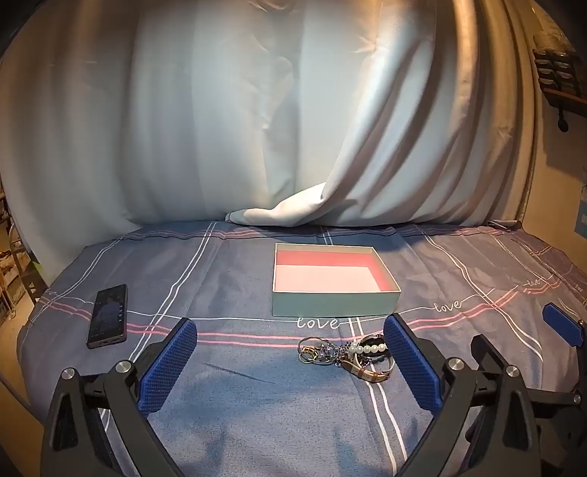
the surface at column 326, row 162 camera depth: 516 mm
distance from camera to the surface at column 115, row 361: 221 mm
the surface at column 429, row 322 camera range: 322 mm
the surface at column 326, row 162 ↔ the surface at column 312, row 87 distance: 177 mm
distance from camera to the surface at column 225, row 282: 417 mm
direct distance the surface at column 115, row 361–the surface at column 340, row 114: 600 mm
